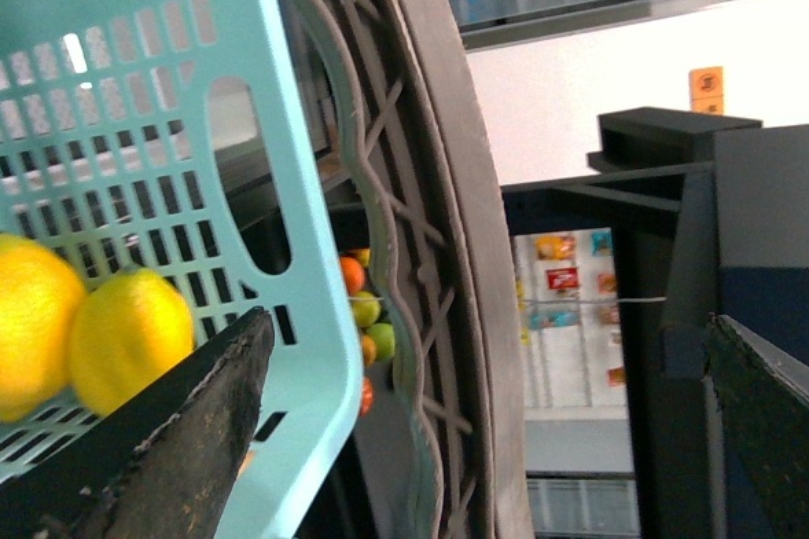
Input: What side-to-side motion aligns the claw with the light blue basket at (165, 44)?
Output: Left 14.9 cm.
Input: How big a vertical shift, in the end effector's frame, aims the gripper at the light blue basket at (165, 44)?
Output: Up 0.5 cm.
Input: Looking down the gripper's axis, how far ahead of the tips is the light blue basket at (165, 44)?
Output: About 21.0 cm.
